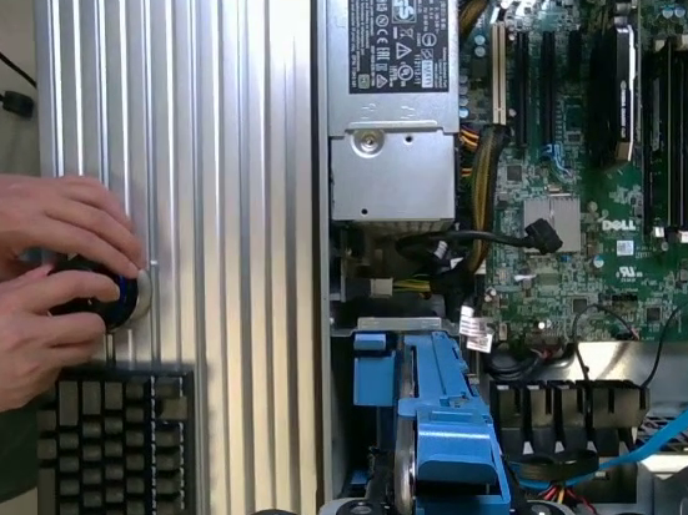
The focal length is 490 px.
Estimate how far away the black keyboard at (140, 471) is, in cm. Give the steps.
Actual span ≈ 12.1 cm
Endpoints: (41, 471), (194, 471)
Apparent span = 194 − 41 = 153 px
Distance from the camera = focal length × actual span / apparent span = 490 × 12.1 / 153 = 38.8 cm
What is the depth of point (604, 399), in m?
0.32
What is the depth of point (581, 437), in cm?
32.0
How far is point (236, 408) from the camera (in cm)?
42.7
